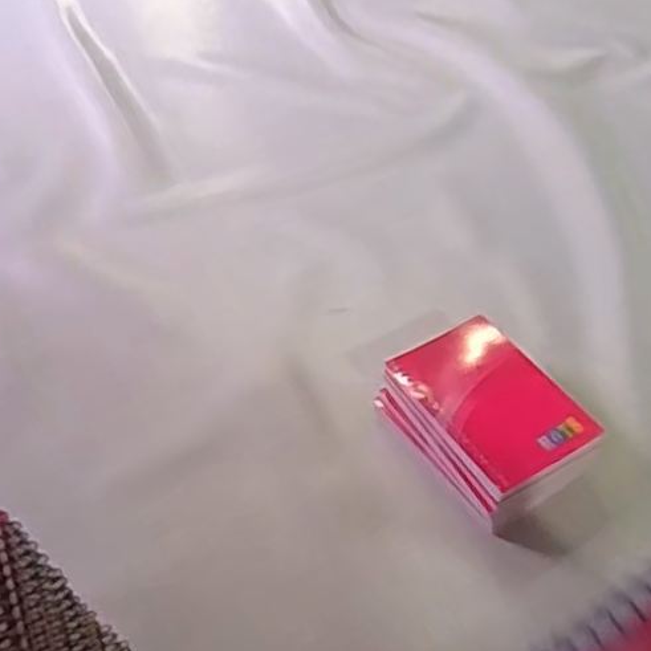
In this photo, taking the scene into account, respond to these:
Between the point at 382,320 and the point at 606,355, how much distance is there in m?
0.167

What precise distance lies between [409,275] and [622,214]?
0.599 feet

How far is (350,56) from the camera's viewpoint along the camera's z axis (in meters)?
0.897

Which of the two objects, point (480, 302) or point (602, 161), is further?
point (602, 161)

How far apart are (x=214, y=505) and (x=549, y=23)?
0.633 m

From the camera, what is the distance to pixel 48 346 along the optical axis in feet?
2.166

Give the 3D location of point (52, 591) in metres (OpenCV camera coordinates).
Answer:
(-0.113, 0.113, 0.366)

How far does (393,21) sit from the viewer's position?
3.153 feet

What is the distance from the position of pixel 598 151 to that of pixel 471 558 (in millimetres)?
407

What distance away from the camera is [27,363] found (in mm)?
650

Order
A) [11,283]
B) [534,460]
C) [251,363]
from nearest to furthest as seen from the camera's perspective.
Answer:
[534,460] → [251,363] → [11,283]

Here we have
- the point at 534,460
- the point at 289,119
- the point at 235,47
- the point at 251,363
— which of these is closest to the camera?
the point at 534,460

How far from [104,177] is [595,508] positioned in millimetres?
518

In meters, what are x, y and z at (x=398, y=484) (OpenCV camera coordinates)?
(0.047, 0.102, 0.531)

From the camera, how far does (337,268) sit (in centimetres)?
67.6

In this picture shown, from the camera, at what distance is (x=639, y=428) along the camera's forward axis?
52.2cm

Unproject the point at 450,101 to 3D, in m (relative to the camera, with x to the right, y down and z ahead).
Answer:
(0.119, -0.209, 0.804)

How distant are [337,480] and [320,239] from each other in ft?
0.756

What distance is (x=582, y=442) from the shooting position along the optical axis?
1.593 feet

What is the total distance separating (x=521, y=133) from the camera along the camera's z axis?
74.8 cm

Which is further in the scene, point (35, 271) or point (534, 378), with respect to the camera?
point (35, 271)

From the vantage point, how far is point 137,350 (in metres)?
0.647
